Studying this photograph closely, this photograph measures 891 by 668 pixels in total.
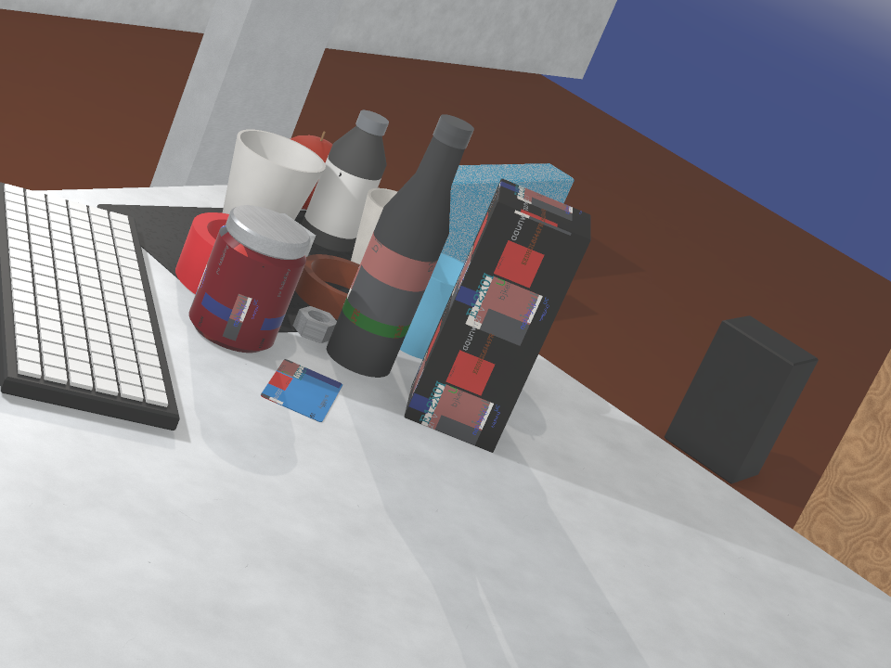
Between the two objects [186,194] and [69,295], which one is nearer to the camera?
[69,295]

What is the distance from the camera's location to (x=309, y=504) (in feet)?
4.253

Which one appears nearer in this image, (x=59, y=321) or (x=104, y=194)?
(x=59, y=321)

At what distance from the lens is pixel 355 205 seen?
5.760 ft

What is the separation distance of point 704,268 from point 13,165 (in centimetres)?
220.8

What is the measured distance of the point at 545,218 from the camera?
1.426m

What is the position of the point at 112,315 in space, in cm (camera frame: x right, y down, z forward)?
(-26.2, -1.4, 140.6)

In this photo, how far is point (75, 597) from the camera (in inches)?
42.59

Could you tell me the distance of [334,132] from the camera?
5083 millimetres

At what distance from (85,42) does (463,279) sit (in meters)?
3.712

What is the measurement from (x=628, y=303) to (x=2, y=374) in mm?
3560

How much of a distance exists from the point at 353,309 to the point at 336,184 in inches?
10.19

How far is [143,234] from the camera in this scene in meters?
1.622

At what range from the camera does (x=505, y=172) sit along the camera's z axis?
408.6cm

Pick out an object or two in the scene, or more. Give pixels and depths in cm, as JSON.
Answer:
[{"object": "bottle", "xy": [347, 184], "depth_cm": 174.4}, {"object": "jar", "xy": [250, 279], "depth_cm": 144.4}]

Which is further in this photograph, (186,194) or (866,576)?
(866,576)

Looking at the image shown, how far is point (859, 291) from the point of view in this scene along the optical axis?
5750mm

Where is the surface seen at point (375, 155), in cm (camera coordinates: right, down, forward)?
(-6.9, -17.5, 174.3)
